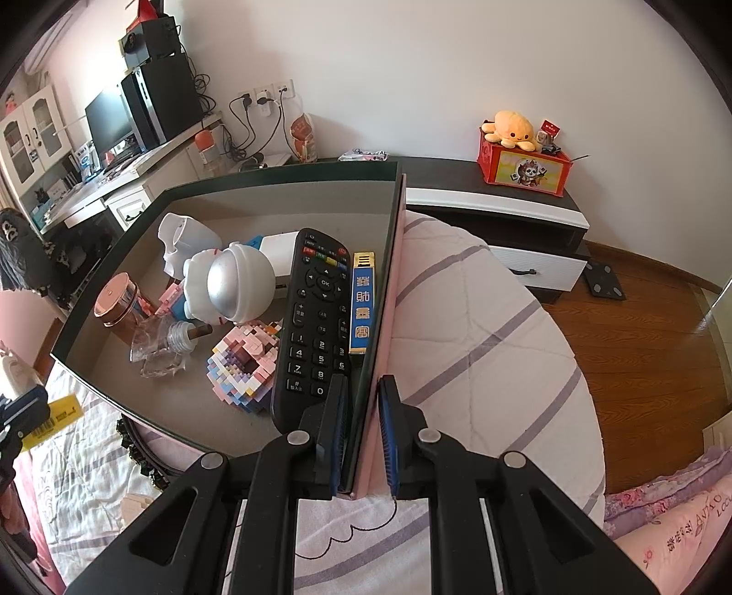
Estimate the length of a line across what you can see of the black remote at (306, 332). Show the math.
Physical span ≈ 3.9 cm
Opposite edges: (282, 329), (349, 338)
Span in the image = √((349 − 282)² + (338 − 329)²) = 68 px
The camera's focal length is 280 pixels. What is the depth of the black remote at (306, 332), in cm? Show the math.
Distance = focal length × physical span ÷ span in the image = 280 × 3.9 ÷ 68 = 16.1 cm
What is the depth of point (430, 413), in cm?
14.7
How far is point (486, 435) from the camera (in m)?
0.134
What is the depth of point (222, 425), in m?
0.151
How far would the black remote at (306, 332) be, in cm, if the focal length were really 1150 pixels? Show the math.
Distance = focal length × physical span ÷ span in the image = 1150 × 3.9 ÷ 68 = 66.0 cm
